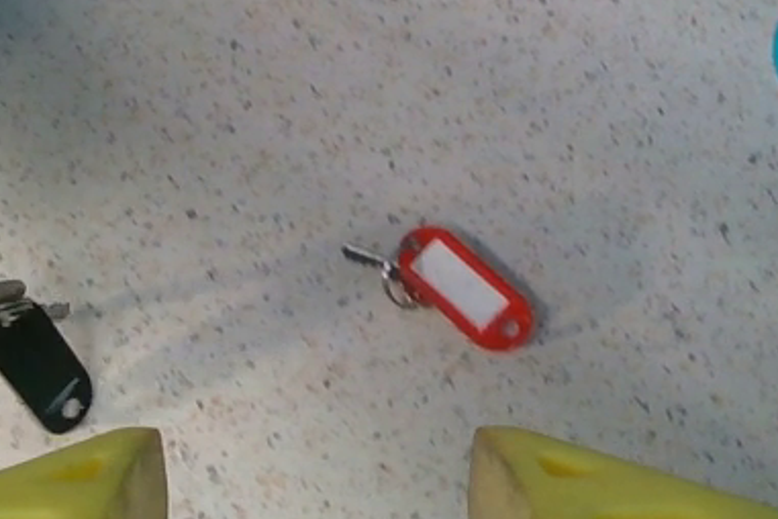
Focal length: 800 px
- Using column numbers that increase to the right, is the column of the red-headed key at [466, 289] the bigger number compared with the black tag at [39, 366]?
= yes
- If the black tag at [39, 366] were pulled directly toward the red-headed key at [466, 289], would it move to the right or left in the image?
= right
